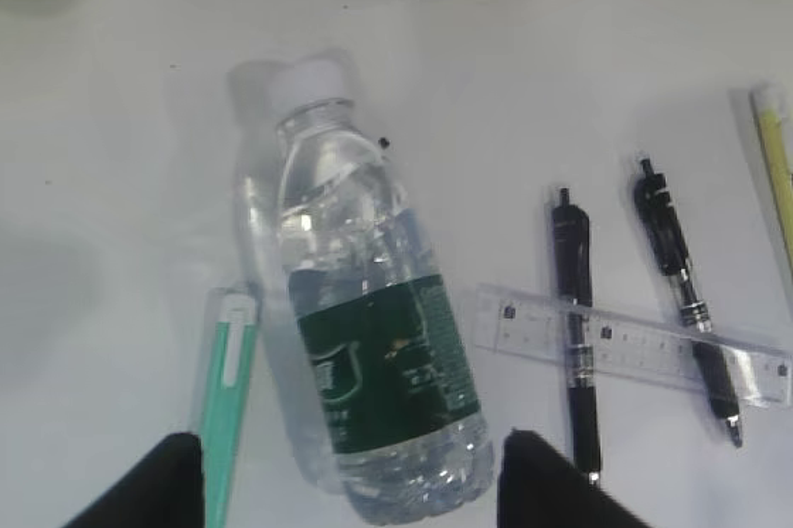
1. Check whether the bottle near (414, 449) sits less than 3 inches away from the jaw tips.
no
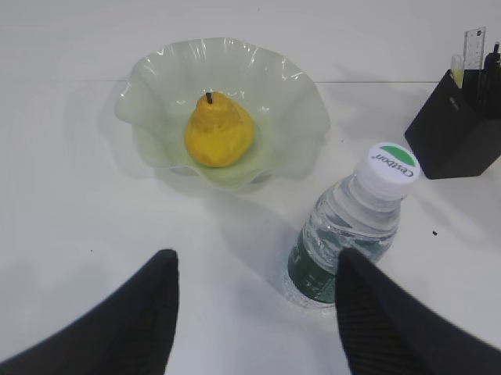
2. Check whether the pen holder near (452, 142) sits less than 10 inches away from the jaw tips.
no
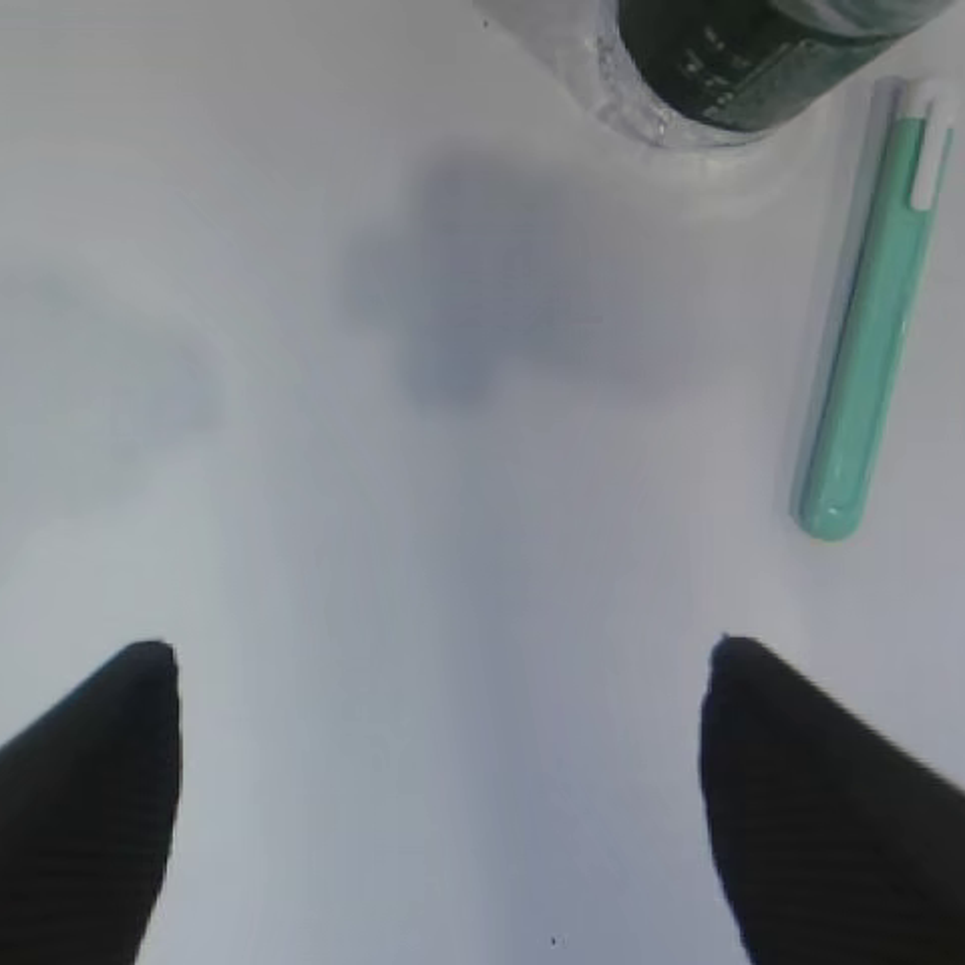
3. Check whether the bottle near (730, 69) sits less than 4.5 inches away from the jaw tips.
no
